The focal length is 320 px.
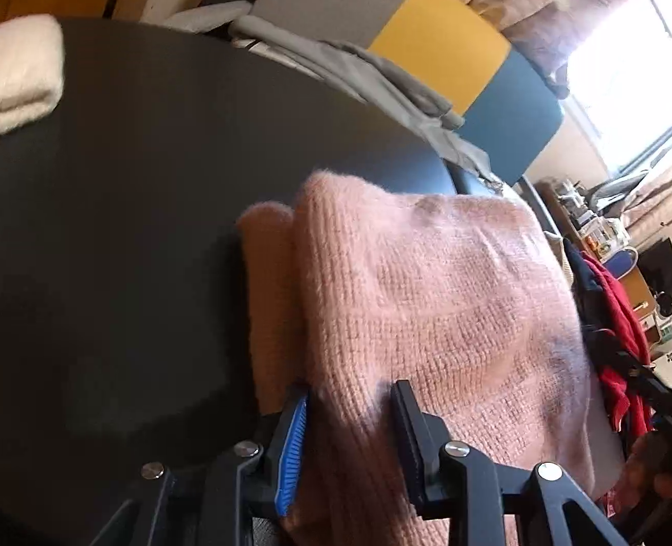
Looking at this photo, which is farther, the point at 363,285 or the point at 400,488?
the point at 363,285

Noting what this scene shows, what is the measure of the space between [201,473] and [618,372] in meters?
0.67

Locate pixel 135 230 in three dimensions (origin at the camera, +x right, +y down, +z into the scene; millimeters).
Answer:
(-104, -25, 143)

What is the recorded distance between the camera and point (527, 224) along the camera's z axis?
0.23 metres

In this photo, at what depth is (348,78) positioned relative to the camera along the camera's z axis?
0.67 m

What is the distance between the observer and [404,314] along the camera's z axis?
136 mm

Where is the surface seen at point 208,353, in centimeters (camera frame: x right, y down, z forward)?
(-5.7, 3.5, 13.0)

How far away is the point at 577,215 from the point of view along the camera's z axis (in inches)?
47.69

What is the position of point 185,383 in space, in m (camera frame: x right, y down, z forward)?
(-0.064, 0.045, 0.117)

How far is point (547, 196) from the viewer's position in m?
1.30

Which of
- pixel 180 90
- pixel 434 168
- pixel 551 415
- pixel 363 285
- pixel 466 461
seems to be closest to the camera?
pixel 466 461

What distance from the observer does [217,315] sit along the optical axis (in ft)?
0.47

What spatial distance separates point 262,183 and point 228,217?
0.152 feet

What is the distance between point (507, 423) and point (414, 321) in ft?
0.25

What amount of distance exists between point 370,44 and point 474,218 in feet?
2.79

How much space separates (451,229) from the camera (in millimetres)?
191

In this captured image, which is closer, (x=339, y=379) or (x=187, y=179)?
(x=339, y=379)

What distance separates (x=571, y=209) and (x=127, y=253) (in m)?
1.69

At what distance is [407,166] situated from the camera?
0.37 m

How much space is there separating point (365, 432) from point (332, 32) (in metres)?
1.00

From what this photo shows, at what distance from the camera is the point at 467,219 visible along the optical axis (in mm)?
206

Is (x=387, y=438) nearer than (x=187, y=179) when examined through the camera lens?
Yes

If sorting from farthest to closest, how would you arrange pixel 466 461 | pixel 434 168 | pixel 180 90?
pixel 434 168 → pixel 180 90 → pixel 466 461
